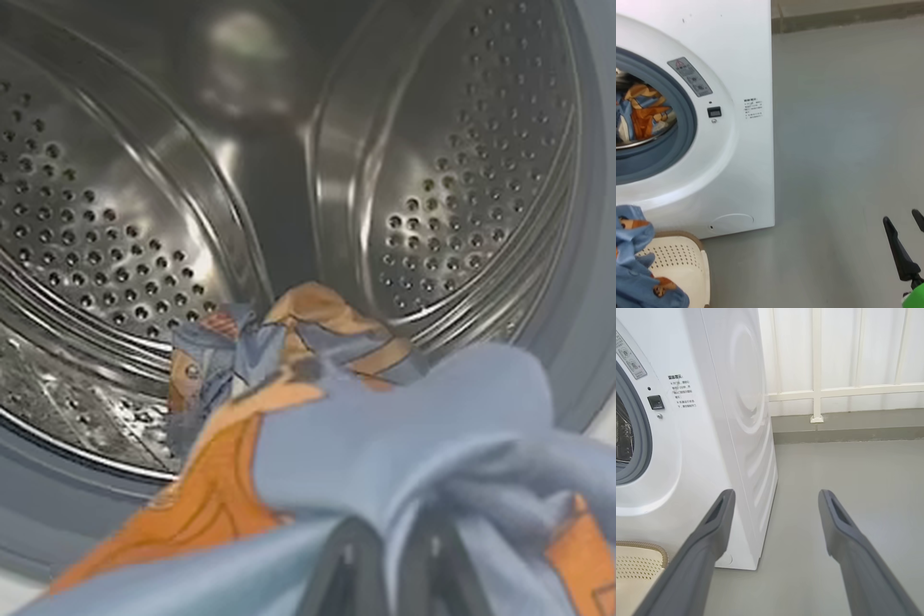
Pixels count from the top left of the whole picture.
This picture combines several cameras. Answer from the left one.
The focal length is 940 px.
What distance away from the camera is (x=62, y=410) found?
0.456m

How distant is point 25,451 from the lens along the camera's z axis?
426 mm

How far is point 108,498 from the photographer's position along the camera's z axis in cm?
41.8

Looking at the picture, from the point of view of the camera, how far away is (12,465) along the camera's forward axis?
401 mm
